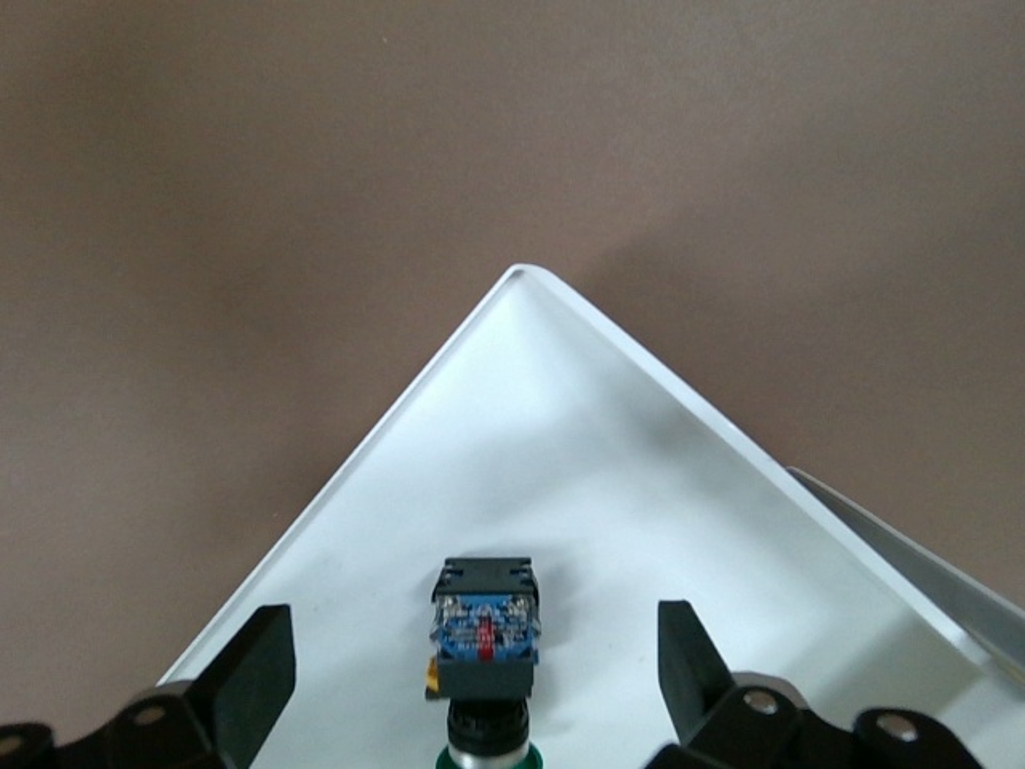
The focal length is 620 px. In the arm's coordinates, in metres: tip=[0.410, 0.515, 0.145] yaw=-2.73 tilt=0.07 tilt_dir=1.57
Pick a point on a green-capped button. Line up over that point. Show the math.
Green-capped button: at (486, 617)
Spot straight below the gripper: (490, 517)
Gap right in the image ≈ 0.000 m
Gap up in the image ≈ -0.023 m
Image right, in the arm's axes = (cos(yaw), sin(yaw)) = (cos(-2.73), sin(-2.73)) = (-0.916, -0.400)
Image up, in the arm's axes = (-sin(yaw), cos(yaw)) = (0.400, -0.916)
Move = gap right · image right + gap up · image up = 0.000 · (-0.916, -0.400) + (-0.023) · (0.400, -0.916) = (-0.009, 0.021) m
Goal = tip + move = (0.410, 0.515) + (-0.009, 0.021) = (0.401, 0.536) m
Distance to move = √((-0.009)² + 0.021²) = 0.023 m
Lined up before moving (within 0.02 m)? 0.023 ≥ 0.02, so no
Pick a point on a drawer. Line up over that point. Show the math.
Drawer: at (529, 417)
Spot straight below the gripper: (490, 517)
Gap right in the image ≈ 0.014 m
Gap up in the image ≈ 0.037 m
Image right, in the arm's axes = (cos(yaw), sin(yaw)) = (cos(-2.73), sin(-2.73)) = (-0.916, -0.400)
Image up, in the arm's axes = (-sin(yaw), cos(yaw)) = (0.400, -0.916)
Move = gap right · image right + gap up · image up = 0.014 · (-0.916, -0.400) + 0.037 · (0.400, -0.916) = (0.002, -0.039) m
Goal = tip + move = (0.410, 0.515) + (0.002, -0.039) = (0.412, 0.476) m
Distance to move = √(0.002² + (-0.039)²) = 0.039 m
Lined up before moving (within 0.02 m)? 0.039 ≥ 0.02, so no
